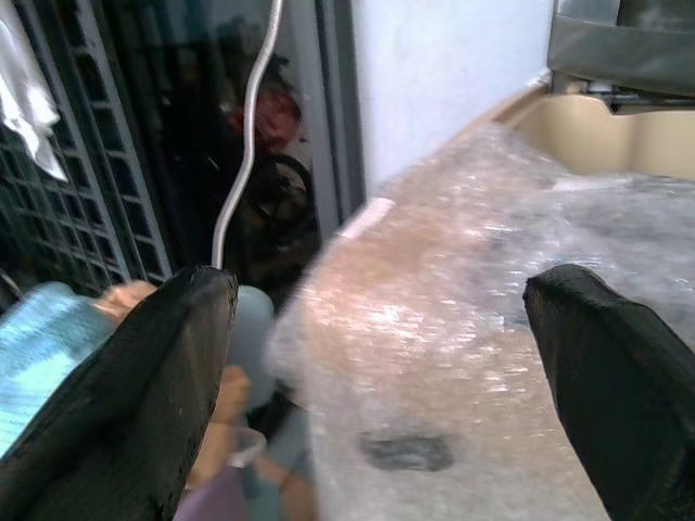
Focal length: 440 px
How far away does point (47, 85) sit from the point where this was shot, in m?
1.003 m

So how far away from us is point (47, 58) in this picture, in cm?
96.4 cm

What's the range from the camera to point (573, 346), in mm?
82 mm

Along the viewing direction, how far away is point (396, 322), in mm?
209 mm

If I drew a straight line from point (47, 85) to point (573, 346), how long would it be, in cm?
123.8 cm

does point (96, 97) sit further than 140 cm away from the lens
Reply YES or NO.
NO

